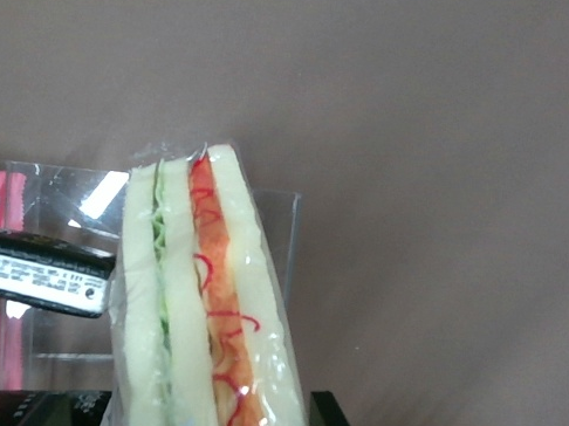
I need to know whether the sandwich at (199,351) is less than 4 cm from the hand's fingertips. yes
